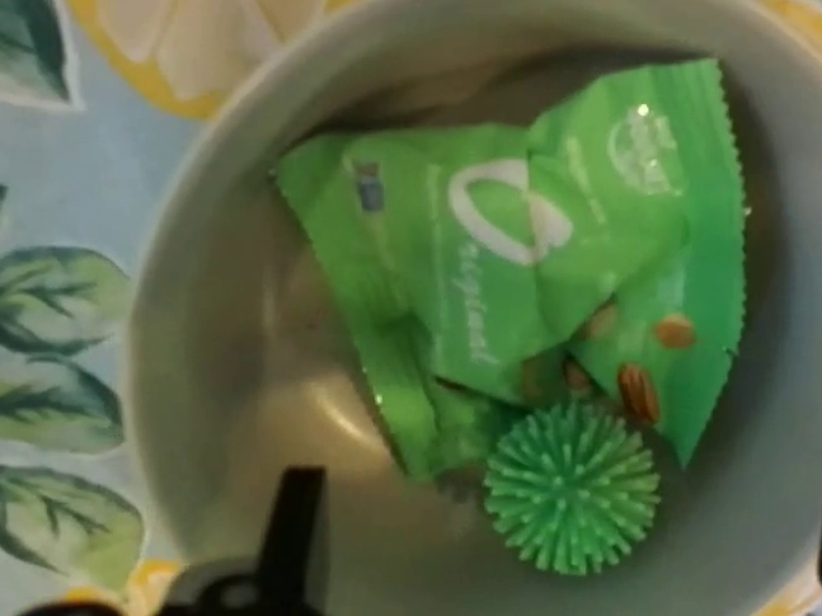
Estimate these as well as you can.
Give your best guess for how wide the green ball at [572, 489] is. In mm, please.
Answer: About 38 mm
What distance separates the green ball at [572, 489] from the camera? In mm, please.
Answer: About 198 mm
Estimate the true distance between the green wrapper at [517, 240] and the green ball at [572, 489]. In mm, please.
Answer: About 54 mm
